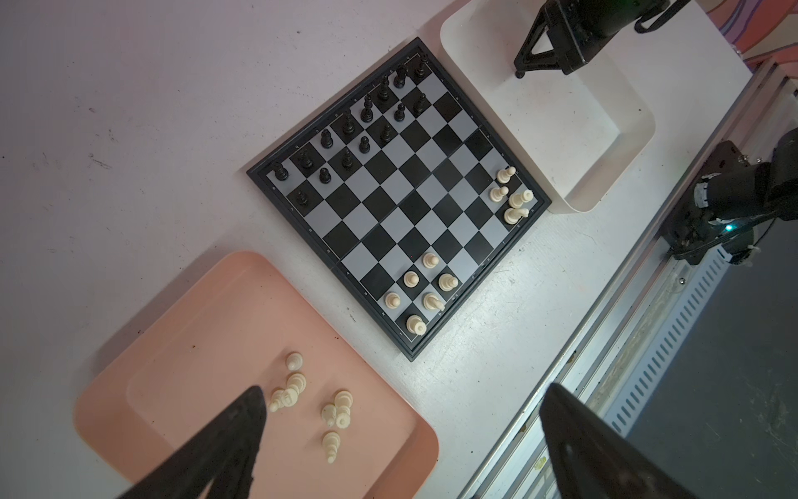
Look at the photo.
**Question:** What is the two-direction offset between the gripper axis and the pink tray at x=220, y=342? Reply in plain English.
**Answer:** In the end effector's frame, pointing the fingers straight at the pink tray at x=220, y=342 calls for a shift of 17.7 centimetres to the left and 11.6 centimetres down.

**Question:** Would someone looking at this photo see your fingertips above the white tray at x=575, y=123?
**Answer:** No.

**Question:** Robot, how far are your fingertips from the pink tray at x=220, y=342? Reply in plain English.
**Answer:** Distance from the fingertips to the pink tray at x=220, y=342: 25.9 centimetres.

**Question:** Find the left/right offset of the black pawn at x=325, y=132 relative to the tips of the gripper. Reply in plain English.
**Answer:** In the left-right direction, the black pawn at x=325, y=132 is displaced from the claw by 7.4 centimetres to the left.

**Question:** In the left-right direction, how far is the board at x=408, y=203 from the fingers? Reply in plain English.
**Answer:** Relative to the jaws, the side-to-side position of the board is 1.3 centimetres to the right.

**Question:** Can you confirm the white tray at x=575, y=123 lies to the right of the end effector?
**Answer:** Yes.

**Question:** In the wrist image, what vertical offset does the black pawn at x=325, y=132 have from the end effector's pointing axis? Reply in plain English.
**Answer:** In the gripper frame, the vertical correction needed to align with the black pawn at x=325, y=132 is 5.7 centimetres up.

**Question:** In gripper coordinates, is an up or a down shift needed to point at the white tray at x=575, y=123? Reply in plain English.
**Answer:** To aim directly at the white tray at x=575, y=123, the end effector must shift, in its own frame, up.

